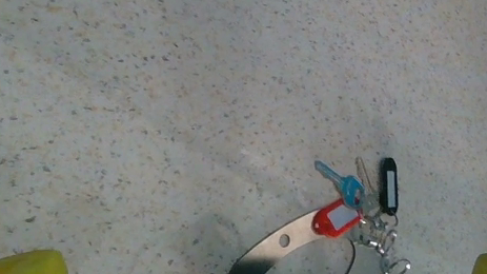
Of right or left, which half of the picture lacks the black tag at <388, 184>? left
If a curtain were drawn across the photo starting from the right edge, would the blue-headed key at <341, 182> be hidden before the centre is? yes
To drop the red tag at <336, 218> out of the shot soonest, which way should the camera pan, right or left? left
